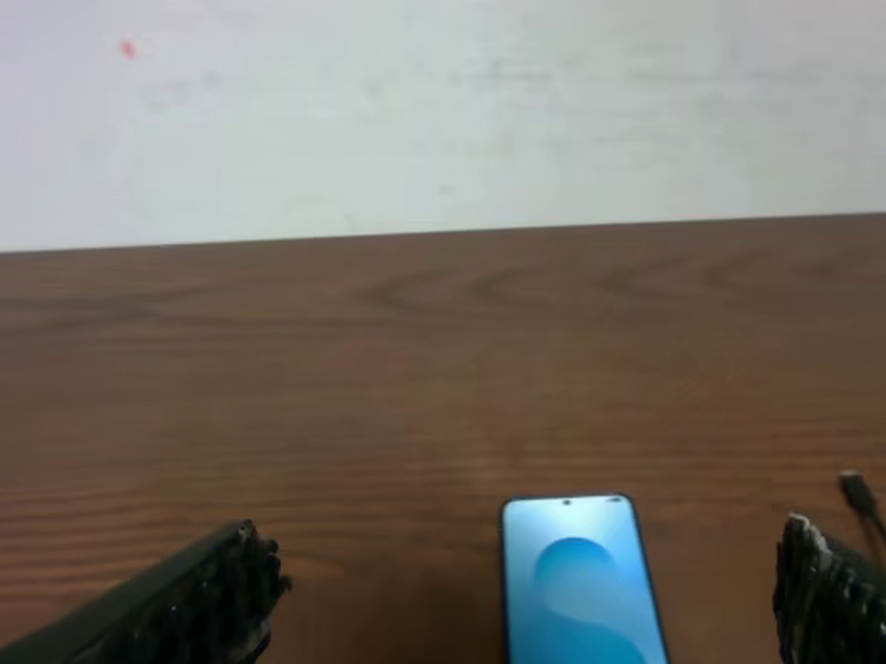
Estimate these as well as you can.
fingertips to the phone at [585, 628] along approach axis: 133 millimeters
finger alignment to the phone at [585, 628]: right 26 millimeters and down 178 millimeters
